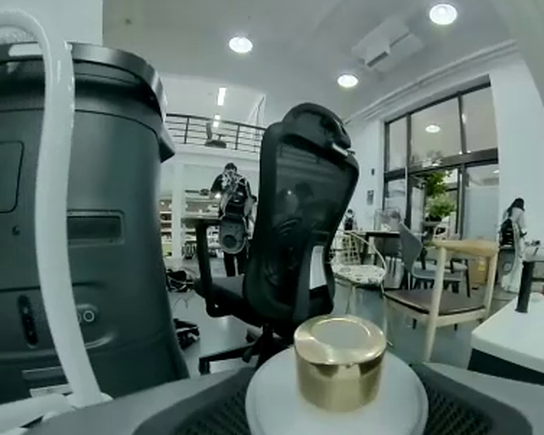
[request] What's the distance from my viewpoint to the point at (222, 126)? In meters, please.
[reply] Roughly 5.67 m
[request] Can you tell how far the gold cap is from the camera? In meters, please. It may not be in the frame, in which case answer "none".
[reply] Roughly 0.05 m
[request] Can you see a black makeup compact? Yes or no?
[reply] No
[request] Which one is deeper in the image, the point at (176, 264) or the point at (370, 120)?
[reply] The point at (370, 120)
